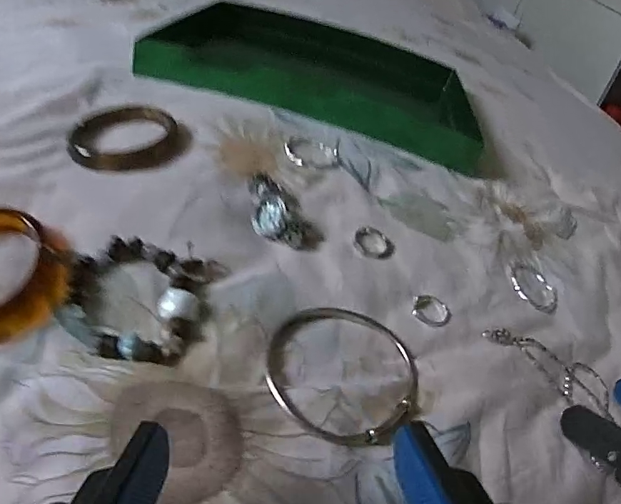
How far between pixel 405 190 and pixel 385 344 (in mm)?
138

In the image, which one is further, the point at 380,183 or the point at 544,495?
the point at 380,183

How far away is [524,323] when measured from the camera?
0.794ft

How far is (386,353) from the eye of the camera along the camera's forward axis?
0.653 feet

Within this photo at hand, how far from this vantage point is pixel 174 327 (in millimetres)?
181

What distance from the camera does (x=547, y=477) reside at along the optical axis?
0.17 metres

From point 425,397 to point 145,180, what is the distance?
0.19 metres

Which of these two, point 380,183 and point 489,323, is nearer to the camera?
point 489,323

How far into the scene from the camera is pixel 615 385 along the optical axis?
0.23 meters

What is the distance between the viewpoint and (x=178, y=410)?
0.494 ft

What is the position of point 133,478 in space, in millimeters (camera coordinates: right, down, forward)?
(-39, 49, 81)

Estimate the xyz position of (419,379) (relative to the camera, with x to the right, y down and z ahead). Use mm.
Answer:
(51, 58, 193)

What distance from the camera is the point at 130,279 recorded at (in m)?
0.20

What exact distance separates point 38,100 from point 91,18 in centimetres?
25.4

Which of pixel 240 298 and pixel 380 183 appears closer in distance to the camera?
pixel 240 298

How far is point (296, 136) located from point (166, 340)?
19.4cm

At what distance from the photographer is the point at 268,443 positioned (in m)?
0.15
